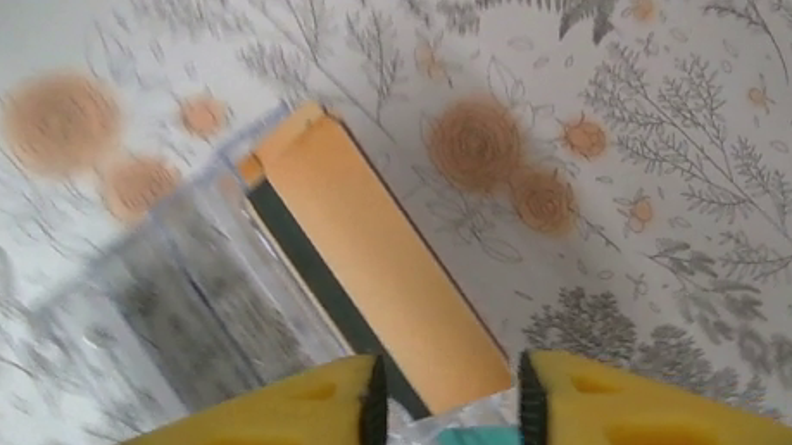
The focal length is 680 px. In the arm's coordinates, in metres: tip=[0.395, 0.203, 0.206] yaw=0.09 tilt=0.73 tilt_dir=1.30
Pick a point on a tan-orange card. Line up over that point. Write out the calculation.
Tan-orange card: pixel (382, 266)
Where the gripper would land: (334, 335)
Offset right in the image ≈ 0.009 m
Offset up in the image ≈ 0.019 m
Image right, in the arm's axes = (cos(yaw), sin(yaw)) = (cos(0.09), sin(0.09)) = (0.996, 0.090)
Image up, in the arm's axes = (-sin(yaw), cos(yaw)) = (-0.090, 0.996)
Move = offset right × image right + offset up × image up = 0.009 × (0.996, 0.090) + 0.019 × (-0.090, 0.996) = (0.007, 0.020) m
Goal = tip + move = (0.395, 0.203) + (0.007, 0.020) = (0.402, 0.223) m
Length of the move = √(0.007² + 0.020²) = 0.021 m
Already lined up (within 0.02 m)? 0.021 ≥ 0.02, so no
